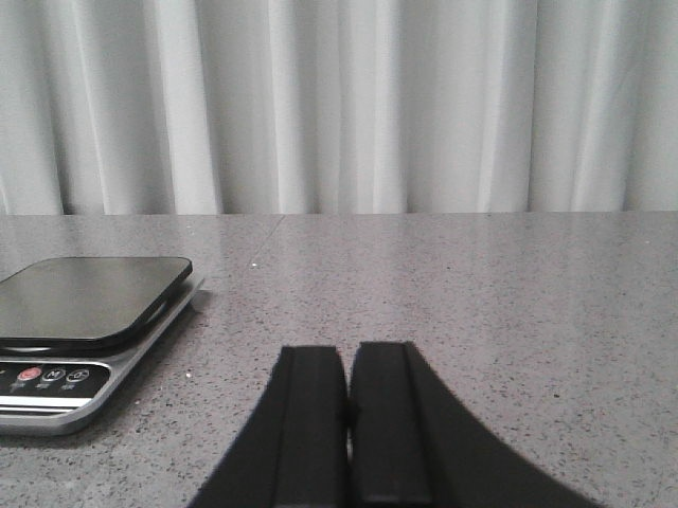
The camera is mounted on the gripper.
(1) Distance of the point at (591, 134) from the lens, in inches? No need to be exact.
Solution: 26 inches from the camera.
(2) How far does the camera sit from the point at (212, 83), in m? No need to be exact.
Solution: The depth is 0.70 meters.
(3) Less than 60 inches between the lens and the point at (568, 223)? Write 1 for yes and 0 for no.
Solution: 1
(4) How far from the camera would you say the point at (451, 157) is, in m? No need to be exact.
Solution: 0.71 meters from the camera.
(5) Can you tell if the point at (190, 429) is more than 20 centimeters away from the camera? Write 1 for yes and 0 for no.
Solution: 1
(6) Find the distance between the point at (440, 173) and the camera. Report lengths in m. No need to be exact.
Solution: 0.71 meters.
